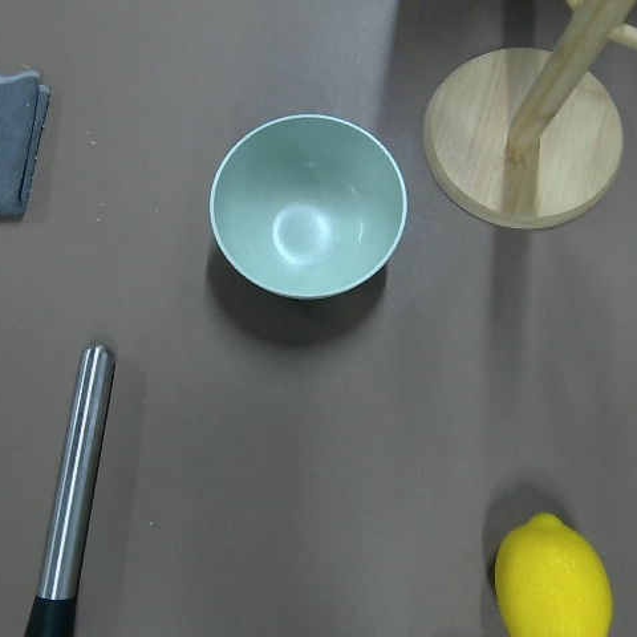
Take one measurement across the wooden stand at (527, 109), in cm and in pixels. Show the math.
True size ≈ 14.1 cm
Opposite edges: (432, 100), (618, 118)
Size in pixels = √((618 − 432)² + (118 − 100)²) = 187 px
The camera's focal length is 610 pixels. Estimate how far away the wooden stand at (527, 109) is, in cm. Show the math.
Distance from the camera = focal length × true size ÷ size in pixels = 610 × 14.1 ÷ 187 = 46.0 cm
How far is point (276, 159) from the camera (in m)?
0.454
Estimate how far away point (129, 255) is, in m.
0.477
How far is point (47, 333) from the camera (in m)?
0.466
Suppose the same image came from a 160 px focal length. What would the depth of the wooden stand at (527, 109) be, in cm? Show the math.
Distance from the camera = focal length × true size ÷ size in pixels = 160 × 14.1 ÷ 187 = 12.1 cm
